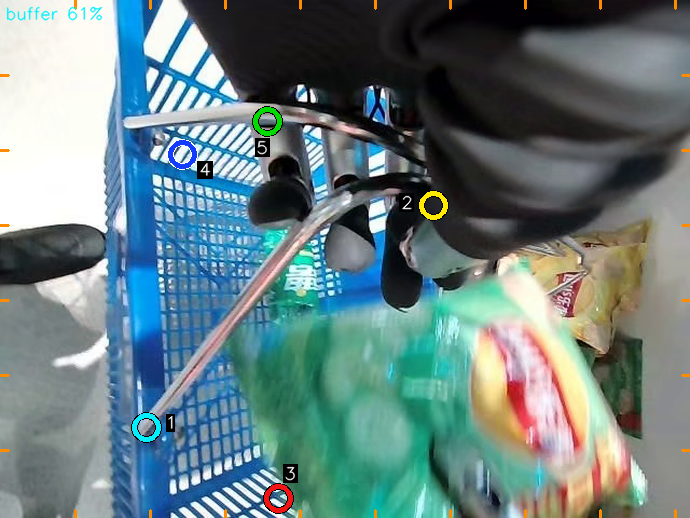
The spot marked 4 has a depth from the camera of 14.1 inches.
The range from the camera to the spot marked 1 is 6.8 inches.
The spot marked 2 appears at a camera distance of 3.0 inches.
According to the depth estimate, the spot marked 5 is 3.8 inches from the camera.
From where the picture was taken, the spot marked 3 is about 12.2 inches away.
